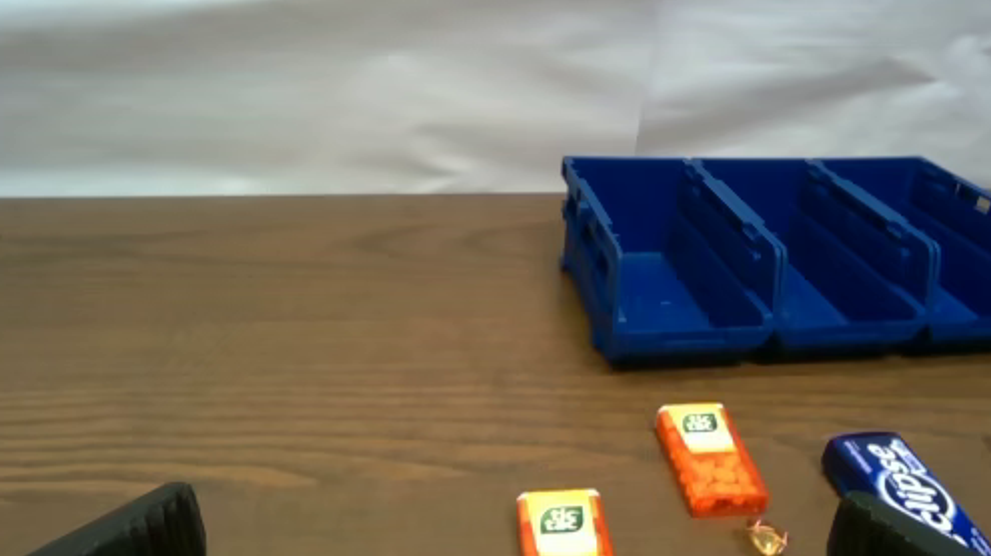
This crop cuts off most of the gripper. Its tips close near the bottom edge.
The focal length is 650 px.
| the blue plastic three-compartment tray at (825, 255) side-to-side offset from the jaws (m; count left as positive) | -0.21 |
| the blue plastic three-compartment tray offset from the jaw tips along pointing direction (m) | 0.38 |
